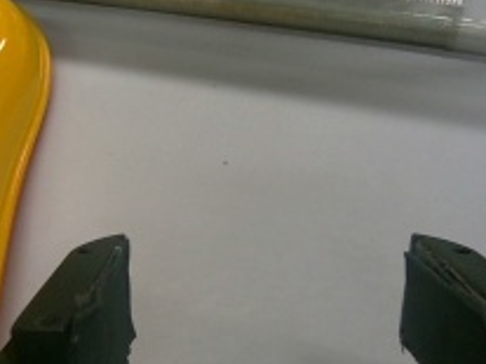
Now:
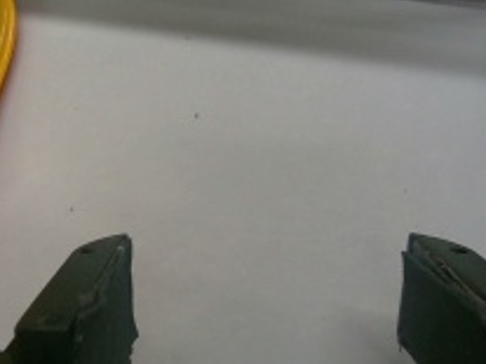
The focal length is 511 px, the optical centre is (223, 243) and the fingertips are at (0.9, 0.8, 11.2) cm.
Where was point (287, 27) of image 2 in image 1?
[308, 76]
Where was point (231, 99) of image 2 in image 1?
[255, 146]
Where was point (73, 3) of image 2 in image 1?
[104, 49]
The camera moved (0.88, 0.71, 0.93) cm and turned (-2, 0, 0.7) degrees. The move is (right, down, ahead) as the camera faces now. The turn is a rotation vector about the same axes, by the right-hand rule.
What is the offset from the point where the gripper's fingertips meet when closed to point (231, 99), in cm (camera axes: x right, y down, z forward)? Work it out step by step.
In image 1: (255, 146)
Lens distortion: small
Without the rotation = (255, 146) rotated by (2, 0, -0.7) degrees = (254, 127)
Shift in y = 127 - 99 = 28 px
Pixels from centre = 127 - 243 = -116 px
Depth = (focal length × move down - pixels from centre × move ahead) / shift = (511 × 0.71 - (-116) × 0.93) / 28 = (362.81 - (-107.88)) / 28 = 470.69 / 28 = 16.8 cm
Right of the camera = (x - centre x) × depth / focal length = (231 - 223) × 16.8 / 511 = 0.3 cm
Down from the camera = (y - centre y) × depth / focal length = (99 - 243) × 16.8 / 511 = -4.7 cm
Offset = (right, down, depth) - fingertips = (0.3, -4.7, 16.8) - (0.9, 0.8, 11.2) = (-0.6, -5.5, 5.6) cm
Between the fingers? no
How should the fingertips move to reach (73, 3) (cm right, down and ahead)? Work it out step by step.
In image 1: (104, 49)
Lens distortion: small
Without the rotation = (104, 49) rotated by (2, 0, -0.7) degrees = (100, 30)
Shift in x = 100 - 73 = 27 px
Pixels from centre = 100 - 223 = -123 px
Depth = (focal length × move right - pixels from centre × move ahead) / shift = (511 × 0.88 - (-123) × 0.93) / 27 = (449.68 - (-114.39)) / 27 = 564.07 / 27 = 20.9 cm
Right of the camera = (x - centre x) × depth / focal length = (73 - 223) × 20.9 / 511 = -6.1 cm
Down from the camera = (y - centre y) × depth / focal length = (3 - 243) × 20.9 / 511 = -9.8 cm
Offset = (right, down, depth) - fingertips = (-6.1, -9.8, 20.9) - (0.9, 0.8, 11.2) = (-7.0, -10.6, 9.7) cm
Between the fingers? no
